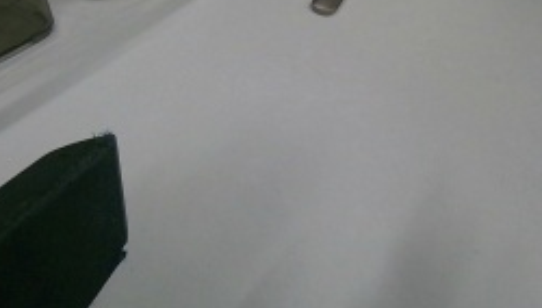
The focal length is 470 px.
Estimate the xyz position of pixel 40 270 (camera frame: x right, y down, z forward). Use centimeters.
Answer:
(-3.1, 1.6, 6.8)

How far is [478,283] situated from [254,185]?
0.265 feet

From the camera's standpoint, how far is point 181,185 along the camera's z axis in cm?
16.6

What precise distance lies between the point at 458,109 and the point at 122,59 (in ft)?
0.474

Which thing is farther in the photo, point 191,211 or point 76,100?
point 76,100

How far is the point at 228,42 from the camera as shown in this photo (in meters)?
0.212

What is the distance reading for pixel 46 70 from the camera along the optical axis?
0.637 feet

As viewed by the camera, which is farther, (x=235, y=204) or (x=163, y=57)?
(x=163, y=57)

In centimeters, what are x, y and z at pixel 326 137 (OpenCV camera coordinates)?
(2.2, -0.6, 18.2)

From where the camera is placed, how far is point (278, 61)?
0.679ft

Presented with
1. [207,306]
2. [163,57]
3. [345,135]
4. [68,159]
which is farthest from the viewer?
[163,57]

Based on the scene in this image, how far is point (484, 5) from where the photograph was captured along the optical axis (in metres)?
0.246

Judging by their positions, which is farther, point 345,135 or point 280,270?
point 345,135

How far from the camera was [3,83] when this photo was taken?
0.618ft

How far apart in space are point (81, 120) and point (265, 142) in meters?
0.069

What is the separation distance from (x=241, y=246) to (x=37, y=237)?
91mm

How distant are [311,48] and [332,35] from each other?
0.015 m

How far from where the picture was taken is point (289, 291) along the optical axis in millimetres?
145

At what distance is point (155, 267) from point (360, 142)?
3.42 inches

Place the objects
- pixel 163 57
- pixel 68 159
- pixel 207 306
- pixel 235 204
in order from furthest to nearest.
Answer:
pixel 163 57 > pixel 235 204 > pixel 207 306 > pixel 68 159

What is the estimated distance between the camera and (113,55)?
0.202 metres

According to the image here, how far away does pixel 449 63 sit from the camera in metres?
0.215

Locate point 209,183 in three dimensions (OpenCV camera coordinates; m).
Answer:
(-0.021, 0.010, 0.167)
